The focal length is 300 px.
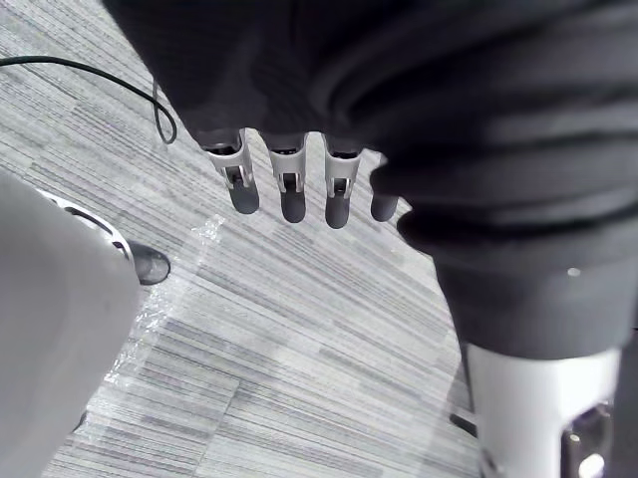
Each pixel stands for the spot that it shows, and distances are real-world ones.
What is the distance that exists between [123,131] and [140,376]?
0.408m

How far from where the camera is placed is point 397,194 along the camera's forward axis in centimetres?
6.3

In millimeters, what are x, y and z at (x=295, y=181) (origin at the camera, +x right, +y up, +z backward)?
(-16, 35, -150)

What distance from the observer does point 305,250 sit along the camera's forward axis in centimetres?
63.4

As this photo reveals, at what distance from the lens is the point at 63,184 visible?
0.454m

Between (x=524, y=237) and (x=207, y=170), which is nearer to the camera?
(x=524, y=237)

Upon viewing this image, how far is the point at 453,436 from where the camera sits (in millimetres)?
850

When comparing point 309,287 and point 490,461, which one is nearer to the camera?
point 490,461

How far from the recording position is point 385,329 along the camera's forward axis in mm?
733

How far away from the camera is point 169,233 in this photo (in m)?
0.520

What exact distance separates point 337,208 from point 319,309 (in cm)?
51.5

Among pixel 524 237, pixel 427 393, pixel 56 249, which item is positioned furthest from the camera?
pixel 427 393

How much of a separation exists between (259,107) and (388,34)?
1.59 inches

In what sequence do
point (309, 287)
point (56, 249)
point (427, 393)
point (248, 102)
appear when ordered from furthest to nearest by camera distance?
1. point (427, 393)
2. point (309, 287)
3. point (56, 249)
4. point (248, 102)

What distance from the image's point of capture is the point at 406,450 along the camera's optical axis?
776 millimetres

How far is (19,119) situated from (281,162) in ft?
1.778

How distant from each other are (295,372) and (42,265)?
0.562 m

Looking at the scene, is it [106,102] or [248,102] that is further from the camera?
[106,102]

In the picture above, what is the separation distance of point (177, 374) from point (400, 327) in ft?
1.639

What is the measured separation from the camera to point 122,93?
1.574 feet

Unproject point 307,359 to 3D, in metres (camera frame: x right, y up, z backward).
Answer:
(-0.044, -0.234, -0.647)

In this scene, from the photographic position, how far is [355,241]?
68.6 centimetres

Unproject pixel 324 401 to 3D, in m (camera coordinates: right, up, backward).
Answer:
(-0.008, -0.333, -0.667)
